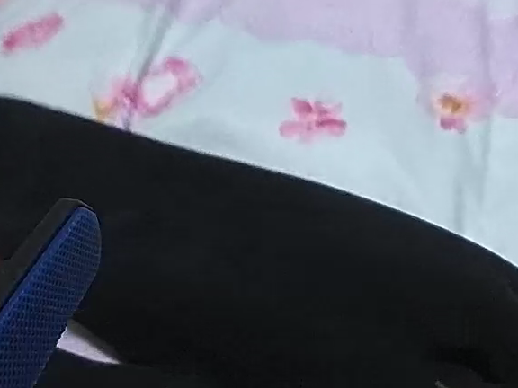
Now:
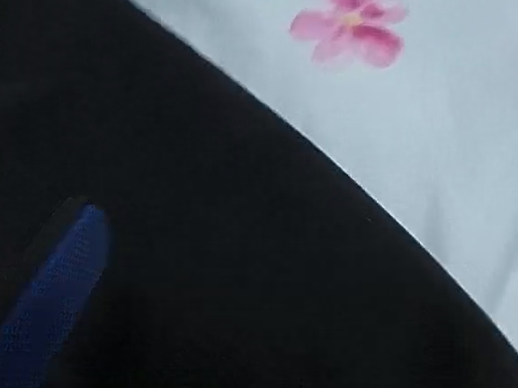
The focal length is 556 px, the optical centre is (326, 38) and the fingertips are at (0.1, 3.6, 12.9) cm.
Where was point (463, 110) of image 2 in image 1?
[396, 145]
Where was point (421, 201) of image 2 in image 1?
[394, 197]
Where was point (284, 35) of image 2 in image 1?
[278, 137]
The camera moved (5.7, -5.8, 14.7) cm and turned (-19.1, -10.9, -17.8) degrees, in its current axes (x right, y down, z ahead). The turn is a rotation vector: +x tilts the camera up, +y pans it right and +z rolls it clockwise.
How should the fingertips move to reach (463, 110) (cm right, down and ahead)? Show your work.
Same point in image 1: (396, 145)
Lens distortion: small
With the camera's turn undone = (396, 145) rotated by (19.1, 10.9, 17.8) degrees = (496, -6)
Disparity in y = -6 - 110 = -116 px
Pixels from centre = -6 - 38 = -44 px
Depth = (focal length · move down - pixels from centre · move ahead) / disparity = (556 · (-5.8) - (-44) · 14.7) / (-116) = (-3224.8 - (-646.8)) / (-116) = -2578 / (-116) = 22.2 cm
Right of the camera = (x - centre x) · depth / focal length = (463 - 326) · 22.2 / 556 = 5.5 cm
Down from the camera = (y - centre y) · depth / focal length = (110 - 38) · 22.2 / 556 = 2.9 cm
From the fingertips = (right, down, depth) - fingertips = (5.5, 2.9, 22.2) - (0.1, 3.6, 12.9) = (5.4, -0.7, 9.3) cm
Between the fingers? no
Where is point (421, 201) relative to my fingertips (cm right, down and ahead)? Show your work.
Same point in image 1: (394, 197)
Lens distortion: small
With the camera's turn undone = (394, 197) rotated by (19.1, 10.9, 17.8) degrees = (475, 41)
Disparity in y = 41 - 201 = -160 px
Pixels from centre = 41 - 38 = 3 px
Depth = (focal length · move down - pixels from centre · move ahead) / disparity = (556 · (-5.8) - 3 · 14.7) / (-160) = (-3224.8 - 44.1) / (-160) = -3268.9 / (-160) = 20.4 cm
Right of the camera ≈ 3.6 cm
Down from the camera ≈ 6.2 cm
From the fingertips = (right, down, depth) - fingertips = (3.6, 6.2, 20.4) - (0.1, 3.6, 12.9) = (3.5, 2.6, 7.5) cm
Between the fingers? no
